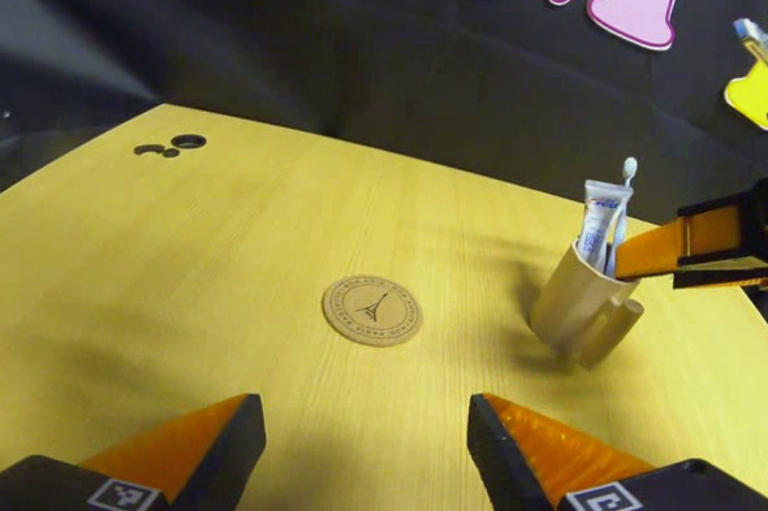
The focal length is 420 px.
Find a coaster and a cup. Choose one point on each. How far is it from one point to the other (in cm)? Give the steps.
Coaster: pixel (372, 311), depth: about 36.4 cm
Cup: pixel (583, 308), depth: about 34.4 cm
Gap in the image plane: about 19.6 cm
Depth gap = 36.4 - 34.4 = 2.0 cm
Distance = sqrt(gap in the image plane^2 + depth gap^2) = sqrt(19.6^2 + 2.0^2) = 19.7 cm
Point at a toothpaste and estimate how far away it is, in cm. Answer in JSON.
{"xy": [599, 216], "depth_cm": 36.0}
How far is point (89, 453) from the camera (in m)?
0.179
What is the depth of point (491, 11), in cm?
48.2
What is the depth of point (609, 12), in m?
0.445
